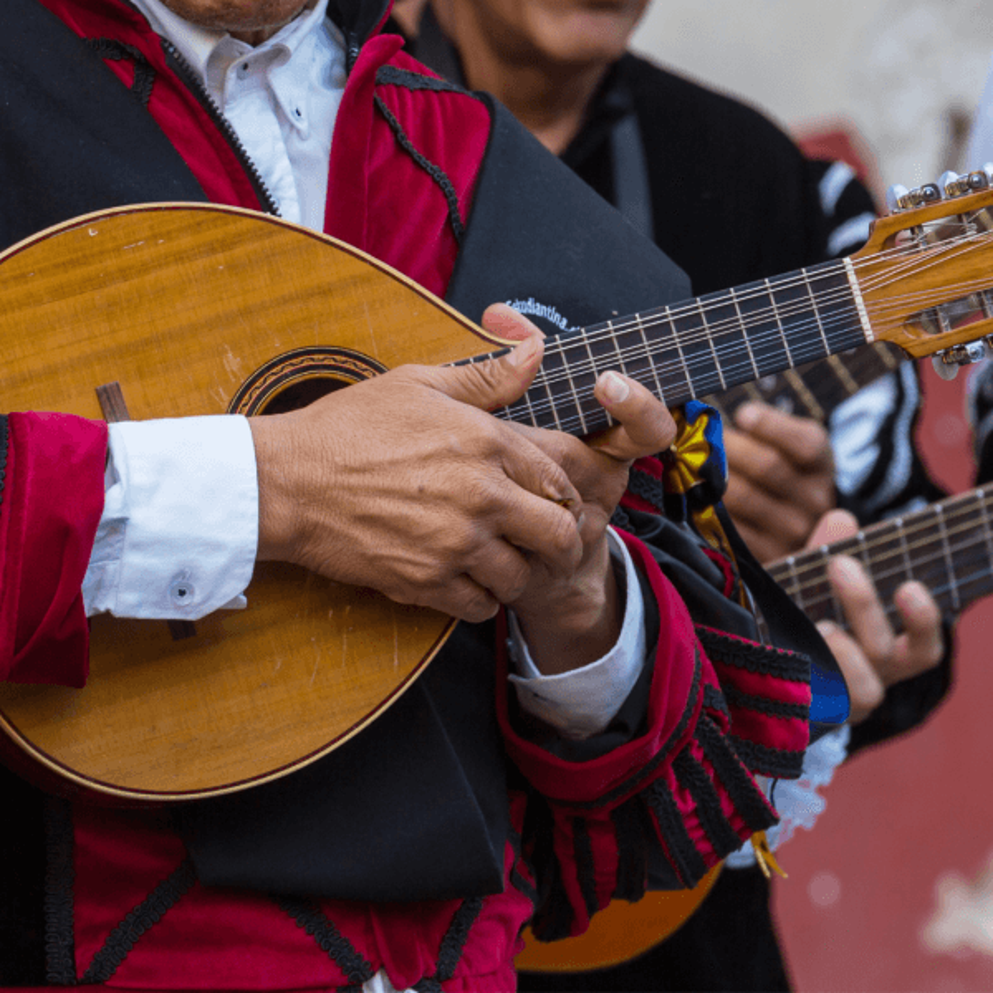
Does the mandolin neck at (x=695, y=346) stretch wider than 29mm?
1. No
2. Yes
2.
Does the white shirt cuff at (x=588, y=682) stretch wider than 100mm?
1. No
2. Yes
1.
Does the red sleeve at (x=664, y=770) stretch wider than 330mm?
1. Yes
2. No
2.
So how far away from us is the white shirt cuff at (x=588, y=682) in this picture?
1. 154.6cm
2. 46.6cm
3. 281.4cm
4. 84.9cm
4.
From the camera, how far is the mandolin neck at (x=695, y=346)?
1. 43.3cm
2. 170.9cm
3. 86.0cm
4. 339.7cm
3.
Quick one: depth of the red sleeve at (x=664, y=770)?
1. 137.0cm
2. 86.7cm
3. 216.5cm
2.
